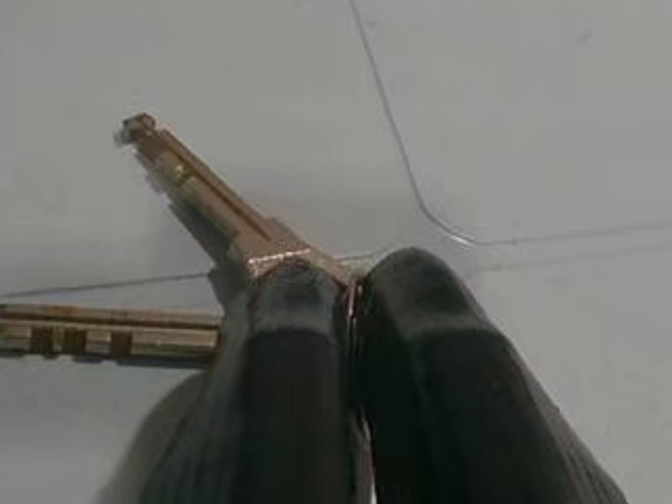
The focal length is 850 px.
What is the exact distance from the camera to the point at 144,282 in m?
0.123

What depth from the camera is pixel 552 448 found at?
0.068 meters

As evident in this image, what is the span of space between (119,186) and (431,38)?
73 millimetres

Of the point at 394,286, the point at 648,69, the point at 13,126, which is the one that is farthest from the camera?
the point at 648,69

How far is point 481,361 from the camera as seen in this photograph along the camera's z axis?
0.073 metres

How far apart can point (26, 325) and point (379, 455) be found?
62 millimetres

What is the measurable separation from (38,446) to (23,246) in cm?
3.7

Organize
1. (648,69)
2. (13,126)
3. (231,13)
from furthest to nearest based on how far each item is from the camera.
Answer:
(648,69), (231,13), (13,126)

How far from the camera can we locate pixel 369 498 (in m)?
0.079

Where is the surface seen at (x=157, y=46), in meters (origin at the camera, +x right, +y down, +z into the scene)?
(-0.030, -0.035, 0.141)

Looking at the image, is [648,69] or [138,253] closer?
[138,253]

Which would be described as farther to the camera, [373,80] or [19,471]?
[373,80]

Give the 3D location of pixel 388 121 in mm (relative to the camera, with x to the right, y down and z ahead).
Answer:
(9, -23, 147)

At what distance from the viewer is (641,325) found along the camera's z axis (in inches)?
5.19

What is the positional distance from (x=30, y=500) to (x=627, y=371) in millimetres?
86

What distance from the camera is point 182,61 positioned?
140mm

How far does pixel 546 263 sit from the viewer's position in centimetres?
13.5

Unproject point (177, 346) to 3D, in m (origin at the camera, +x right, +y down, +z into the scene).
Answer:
(-0.021, 0.012, 0.110)

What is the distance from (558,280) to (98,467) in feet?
0.245

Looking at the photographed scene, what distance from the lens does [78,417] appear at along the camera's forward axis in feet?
0.325

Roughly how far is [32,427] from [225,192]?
0.238 feet

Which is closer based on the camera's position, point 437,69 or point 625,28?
point 437,69

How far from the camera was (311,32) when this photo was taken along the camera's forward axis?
0.517 ft
